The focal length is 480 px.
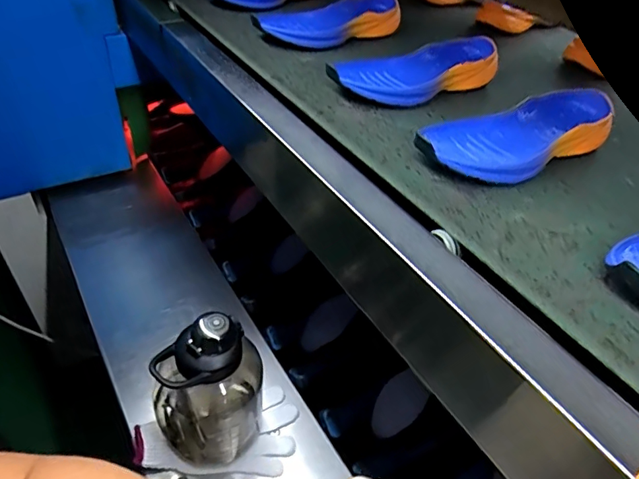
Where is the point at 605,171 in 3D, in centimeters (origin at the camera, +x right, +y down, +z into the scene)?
(30.2, -7.2, 50.3)

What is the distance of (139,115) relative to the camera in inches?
45.75

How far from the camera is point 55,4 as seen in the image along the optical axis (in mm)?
757

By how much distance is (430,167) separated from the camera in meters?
0.475

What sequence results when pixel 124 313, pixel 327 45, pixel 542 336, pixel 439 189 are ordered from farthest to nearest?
pixel 124 313 → pixel 327 45 → pixel 439 189 → pixel 542 336

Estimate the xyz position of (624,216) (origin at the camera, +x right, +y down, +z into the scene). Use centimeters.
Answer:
(28.0, -2.2, 43.7)

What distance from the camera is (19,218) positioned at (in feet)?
3.457

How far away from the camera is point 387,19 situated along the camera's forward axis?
2.483ft

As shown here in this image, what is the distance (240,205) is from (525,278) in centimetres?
85.3

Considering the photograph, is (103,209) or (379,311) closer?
(379,311)

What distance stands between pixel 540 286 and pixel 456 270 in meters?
0.064

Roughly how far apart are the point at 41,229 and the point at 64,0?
1.786 ft

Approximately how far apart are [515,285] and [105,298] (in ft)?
2.397

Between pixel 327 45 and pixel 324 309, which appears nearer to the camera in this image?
pixel 327 45

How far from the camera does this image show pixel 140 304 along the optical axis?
2.798 feet

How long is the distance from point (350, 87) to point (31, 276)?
3.251 ft

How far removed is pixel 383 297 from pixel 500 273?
296mm

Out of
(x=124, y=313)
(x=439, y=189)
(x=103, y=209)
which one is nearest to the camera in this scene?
(x=439, y=189)

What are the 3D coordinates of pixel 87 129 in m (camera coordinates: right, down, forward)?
(-0.475, -0.225, 0.976)

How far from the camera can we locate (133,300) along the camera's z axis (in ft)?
2.832

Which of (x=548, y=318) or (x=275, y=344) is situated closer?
(x=548, y=318)

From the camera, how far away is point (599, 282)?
37.0 centimetres

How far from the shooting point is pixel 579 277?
0.374 m
